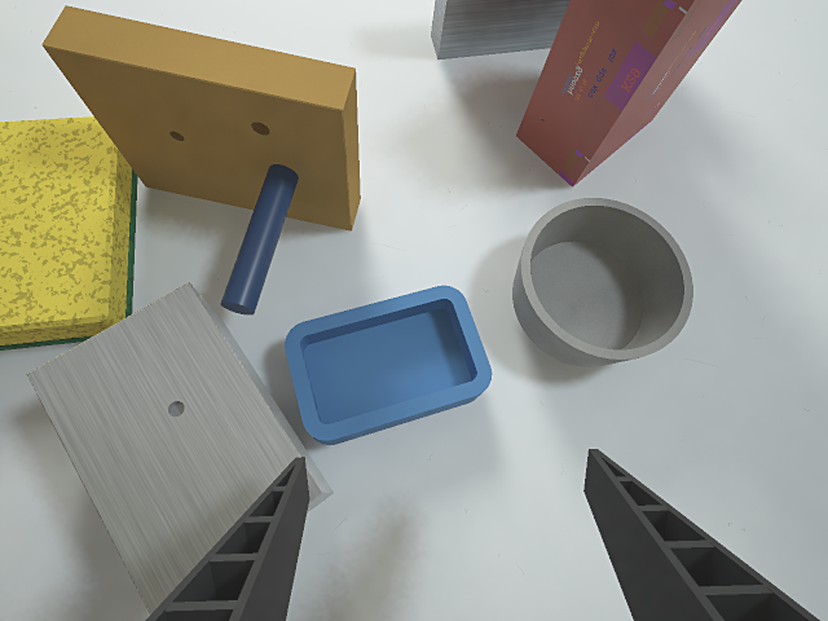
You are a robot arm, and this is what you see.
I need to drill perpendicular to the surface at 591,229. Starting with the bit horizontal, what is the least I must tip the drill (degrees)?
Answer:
8°
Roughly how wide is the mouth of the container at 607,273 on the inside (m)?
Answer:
0.07 metres
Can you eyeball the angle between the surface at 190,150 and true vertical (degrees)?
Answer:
0°
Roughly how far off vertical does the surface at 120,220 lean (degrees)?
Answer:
0°
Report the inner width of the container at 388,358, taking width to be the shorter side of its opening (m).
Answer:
0.04 metres
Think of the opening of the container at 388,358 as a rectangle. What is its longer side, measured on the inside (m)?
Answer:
0.07 metres
